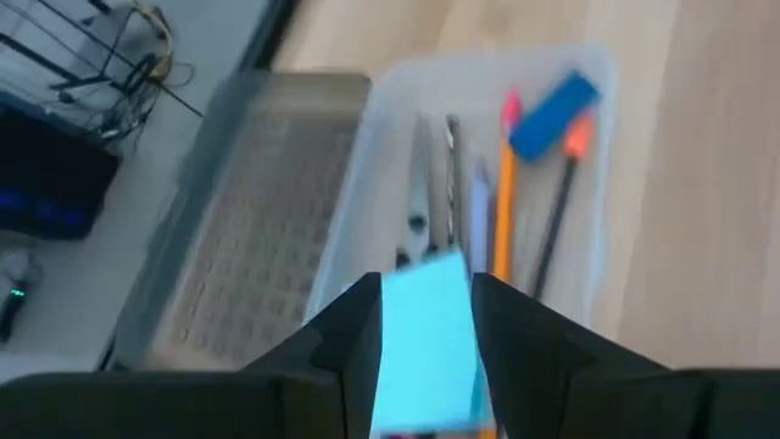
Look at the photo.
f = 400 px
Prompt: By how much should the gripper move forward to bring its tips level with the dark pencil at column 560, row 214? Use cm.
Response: About 9.6 centimetres.

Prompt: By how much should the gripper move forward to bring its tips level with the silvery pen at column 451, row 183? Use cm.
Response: About 13.0 centimetres.

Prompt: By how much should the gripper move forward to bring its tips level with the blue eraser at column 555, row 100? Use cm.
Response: About 12.1 centimetres.

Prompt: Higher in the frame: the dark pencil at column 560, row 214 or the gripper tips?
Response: In the frame, the dark pencil at column 560, row 214 appears higher than the gripper tips.

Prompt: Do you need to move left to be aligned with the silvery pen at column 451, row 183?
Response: No.

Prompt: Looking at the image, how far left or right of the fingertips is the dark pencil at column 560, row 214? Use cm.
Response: It's 7.5 centimetres to the right.

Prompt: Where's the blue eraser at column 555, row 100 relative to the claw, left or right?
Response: Right, that's it.

